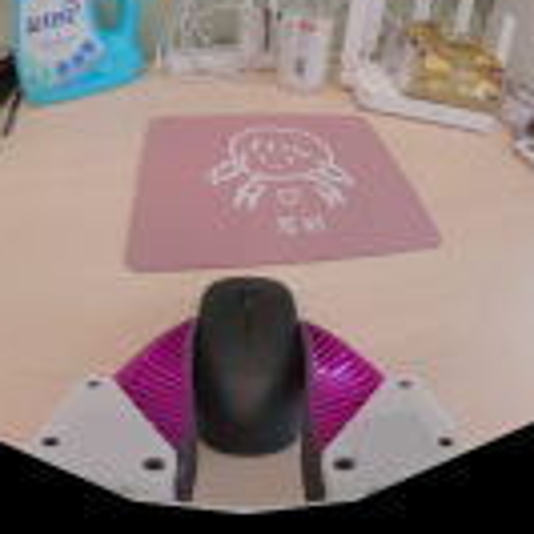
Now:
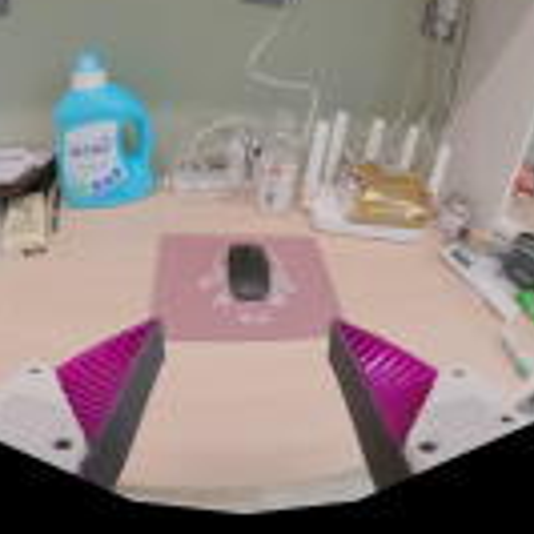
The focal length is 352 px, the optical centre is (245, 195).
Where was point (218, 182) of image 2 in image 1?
[228, 56]
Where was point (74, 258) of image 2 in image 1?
[26, 163]
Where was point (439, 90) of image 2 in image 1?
out of view
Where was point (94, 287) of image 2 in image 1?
[49, 196]
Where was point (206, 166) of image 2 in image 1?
[210, 41]
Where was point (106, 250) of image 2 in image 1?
[71, 147]
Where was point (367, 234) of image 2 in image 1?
[430, 117]
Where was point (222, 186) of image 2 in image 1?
[233, 60]
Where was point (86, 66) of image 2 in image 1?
out of view
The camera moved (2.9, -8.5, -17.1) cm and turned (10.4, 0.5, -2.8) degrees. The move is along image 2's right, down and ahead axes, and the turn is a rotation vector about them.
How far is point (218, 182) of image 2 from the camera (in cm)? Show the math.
Same point in image 1: (228, 56)
Lens distortion: too large to triangulate
Depth by eye ~ 68.1 cm
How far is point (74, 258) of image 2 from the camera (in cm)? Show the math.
Same point in image 1: (26, 163)
Lens distortion: too large to triangulate
Depth by eye ~ 49.6 cm
